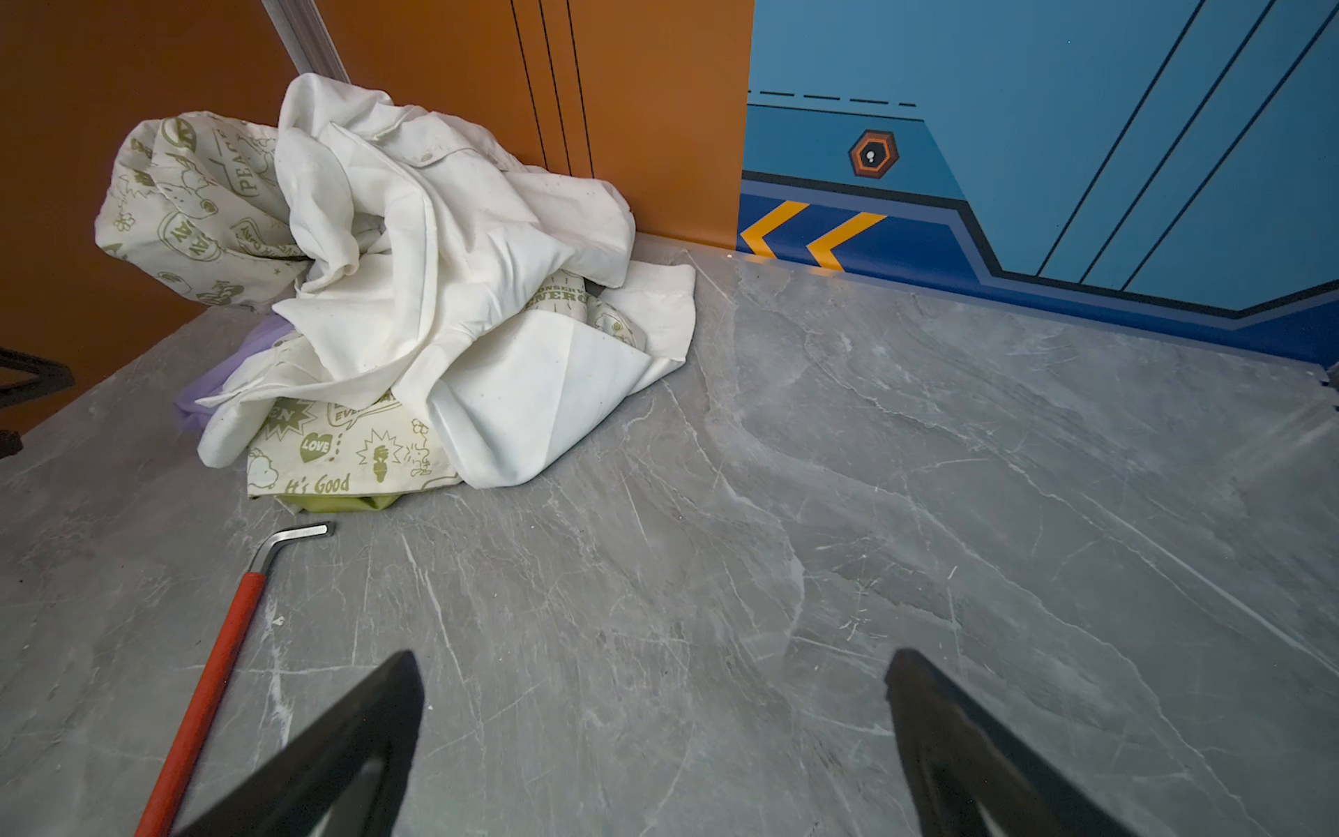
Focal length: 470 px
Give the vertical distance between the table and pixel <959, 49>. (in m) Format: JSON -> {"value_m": 0.194}
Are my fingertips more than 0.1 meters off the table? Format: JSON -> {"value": true}
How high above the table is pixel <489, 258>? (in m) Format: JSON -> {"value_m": 0.119}
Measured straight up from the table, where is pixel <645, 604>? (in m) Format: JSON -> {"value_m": 0.000}
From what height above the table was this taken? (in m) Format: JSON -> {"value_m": 0.328}
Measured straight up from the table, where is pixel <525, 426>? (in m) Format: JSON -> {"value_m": 0.036}
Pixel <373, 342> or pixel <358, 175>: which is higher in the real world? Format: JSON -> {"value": "pixel <358, 175>"}
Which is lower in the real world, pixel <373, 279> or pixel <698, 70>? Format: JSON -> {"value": "pixel <373, 279>"}
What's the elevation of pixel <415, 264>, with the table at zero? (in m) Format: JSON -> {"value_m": 0.126}
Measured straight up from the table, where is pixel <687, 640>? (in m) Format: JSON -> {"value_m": 0.000}
